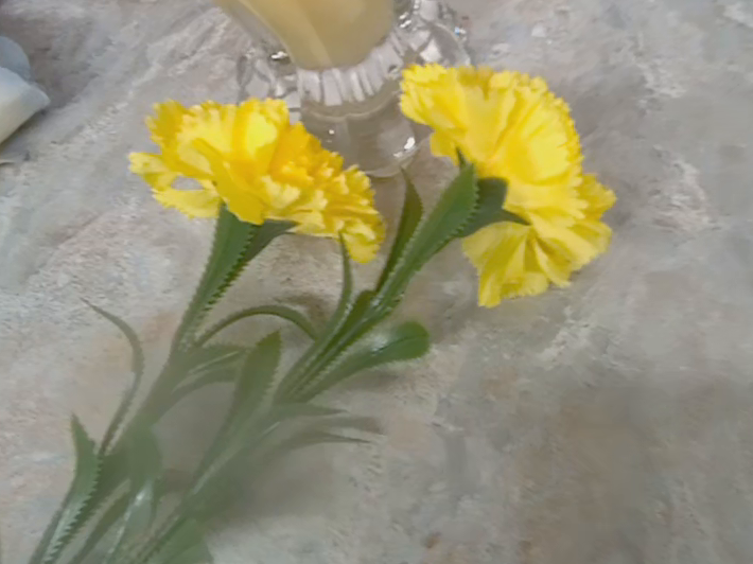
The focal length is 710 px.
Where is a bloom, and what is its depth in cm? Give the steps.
Position in the image: (254, 158)
Opposite edges: (152, 136), (371, 195)
Size in the image = sqrt((371 - 152)**2 + (195 - 136)**2) = 227 px
Real size ~ 6.5 cm
Distance = focal length * real size / size in the image = 710 * 6.5 / 227 = 20.3 cm
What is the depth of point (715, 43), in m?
0.267
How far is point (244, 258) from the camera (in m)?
0.247
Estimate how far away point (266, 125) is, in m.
0.201
